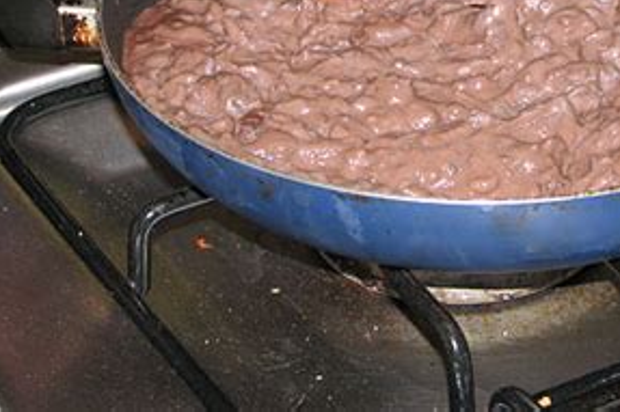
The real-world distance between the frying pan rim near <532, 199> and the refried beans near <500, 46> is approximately 11.8 centimetres.
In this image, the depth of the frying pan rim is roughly 85.2 centimetres.
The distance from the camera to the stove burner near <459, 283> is 97.7 centimetres.
